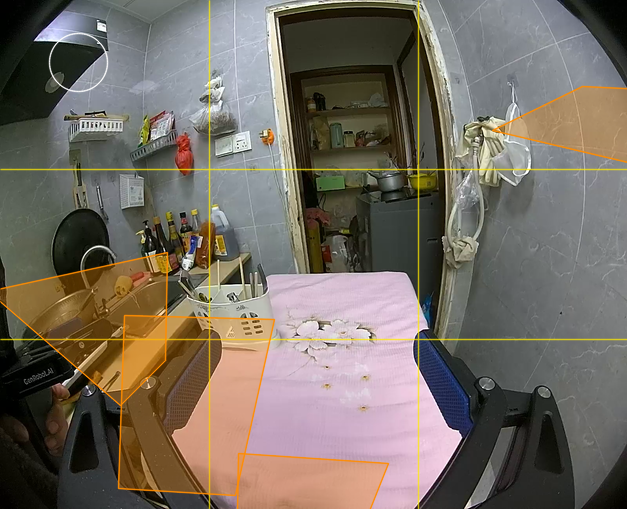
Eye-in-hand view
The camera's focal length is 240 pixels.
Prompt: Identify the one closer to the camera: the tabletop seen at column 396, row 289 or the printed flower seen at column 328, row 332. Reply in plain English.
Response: I'd say the printed flower.

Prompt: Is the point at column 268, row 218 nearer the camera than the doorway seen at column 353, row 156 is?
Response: Yes.

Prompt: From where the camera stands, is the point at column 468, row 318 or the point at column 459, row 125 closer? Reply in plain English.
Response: The point at column 459, row 125 is nearer the lens.

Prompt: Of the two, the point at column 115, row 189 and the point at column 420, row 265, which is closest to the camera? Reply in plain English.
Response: The point at column 115, row 189 is the nearer one.

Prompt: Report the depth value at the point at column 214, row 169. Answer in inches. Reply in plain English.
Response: That's 38.1 inches.

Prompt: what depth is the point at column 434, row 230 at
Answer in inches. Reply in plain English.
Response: Estimated at 53.2 inches.

